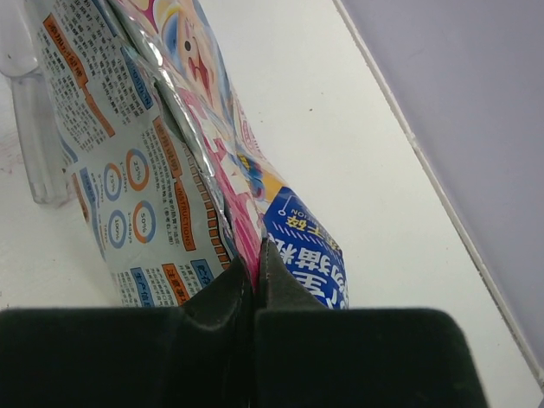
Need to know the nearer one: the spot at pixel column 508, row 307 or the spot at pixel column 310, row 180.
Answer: The spot at pixel column 310, row 180, I think.
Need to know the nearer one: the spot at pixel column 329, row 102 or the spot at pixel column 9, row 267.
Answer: The spot at pixel column 9, row 267, I think.
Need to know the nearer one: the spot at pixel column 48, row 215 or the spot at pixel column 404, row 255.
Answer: The spot at pixel column 48, row 215, I think.
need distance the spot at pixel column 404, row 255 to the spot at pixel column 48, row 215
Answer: Close to 18.1 in.
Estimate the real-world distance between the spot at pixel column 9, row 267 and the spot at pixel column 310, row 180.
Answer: Close to 13.4 in.
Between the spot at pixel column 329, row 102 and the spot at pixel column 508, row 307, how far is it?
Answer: ~19.1 in
